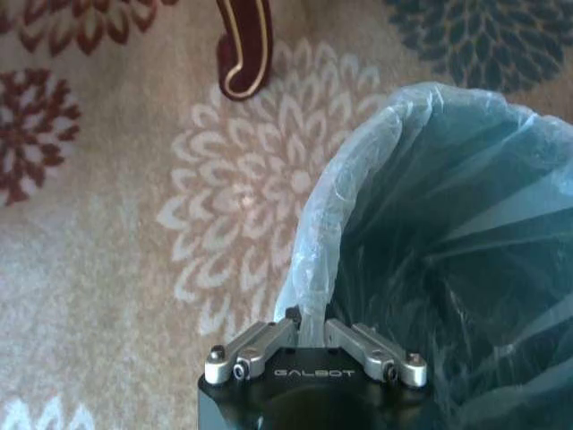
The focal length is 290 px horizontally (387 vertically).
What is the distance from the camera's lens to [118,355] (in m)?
0.452

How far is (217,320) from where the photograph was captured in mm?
476

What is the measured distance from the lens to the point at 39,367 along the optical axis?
1.452 ft

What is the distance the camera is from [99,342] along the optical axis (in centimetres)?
45.5

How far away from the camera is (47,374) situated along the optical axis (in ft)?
1.447

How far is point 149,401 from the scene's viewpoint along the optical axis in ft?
1.472
